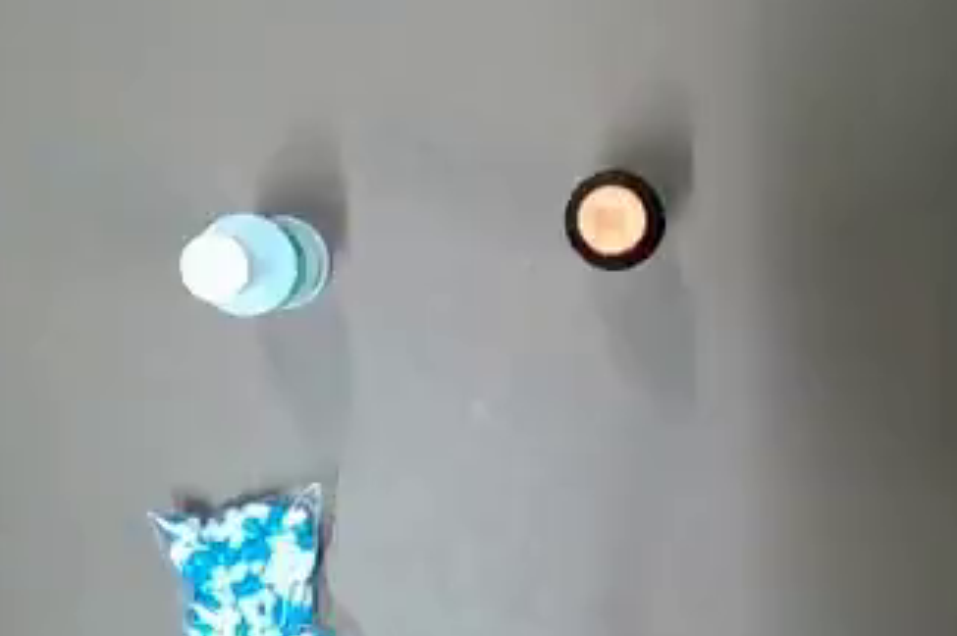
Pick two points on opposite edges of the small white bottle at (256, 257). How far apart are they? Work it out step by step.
Physical span: about 4.4 cm
Endpoints: (256, 216), (256, 316)
Span in the image = 316 - 216 = 100 px
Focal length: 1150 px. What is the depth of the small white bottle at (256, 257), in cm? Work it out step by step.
Distance from the camera = focal length * physical span / span in the image = 1150 * 4.4 / 100 = 50.6 cm
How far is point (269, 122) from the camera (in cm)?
56.9
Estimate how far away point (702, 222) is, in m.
0.574
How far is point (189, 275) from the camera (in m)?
0.482
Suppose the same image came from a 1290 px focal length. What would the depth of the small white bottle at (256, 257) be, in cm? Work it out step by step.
Distance from the camera = focal length * physical span / span in the image = 1290 * 4.4 / 100 = 56.8 cm
